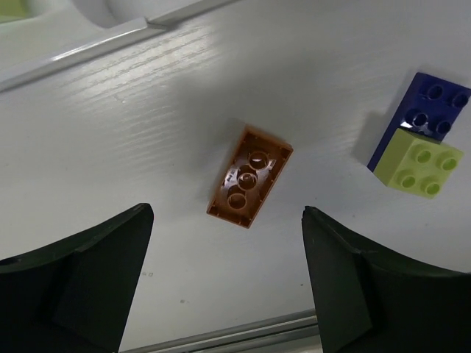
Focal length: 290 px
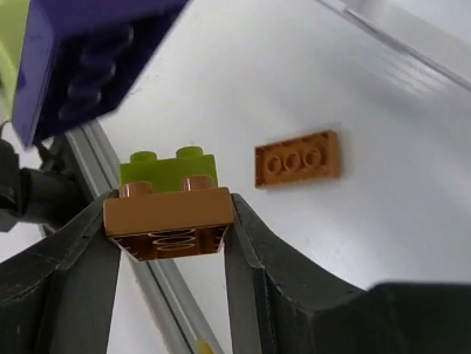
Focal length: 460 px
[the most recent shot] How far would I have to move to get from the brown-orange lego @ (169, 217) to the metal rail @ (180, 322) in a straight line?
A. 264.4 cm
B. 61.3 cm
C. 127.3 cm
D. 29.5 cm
D
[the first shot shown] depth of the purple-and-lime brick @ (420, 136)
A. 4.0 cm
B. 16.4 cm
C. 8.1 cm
B
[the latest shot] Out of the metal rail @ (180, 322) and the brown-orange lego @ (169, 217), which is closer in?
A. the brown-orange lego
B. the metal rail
A
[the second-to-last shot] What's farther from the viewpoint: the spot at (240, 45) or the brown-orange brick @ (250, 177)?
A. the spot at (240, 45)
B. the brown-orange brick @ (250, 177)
B
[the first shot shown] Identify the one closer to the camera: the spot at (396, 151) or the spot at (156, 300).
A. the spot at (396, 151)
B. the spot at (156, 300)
A
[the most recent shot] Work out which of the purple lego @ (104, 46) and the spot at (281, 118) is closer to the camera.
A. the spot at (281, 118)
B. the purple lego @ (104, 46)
B
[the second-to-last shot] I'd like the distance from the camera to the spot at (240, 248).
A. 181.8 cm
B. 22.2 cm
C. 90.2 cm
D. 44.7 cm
B
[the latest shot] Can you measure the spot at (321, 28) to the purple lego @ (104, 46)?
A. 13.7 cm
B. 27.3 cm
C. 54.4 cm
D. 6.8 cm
B
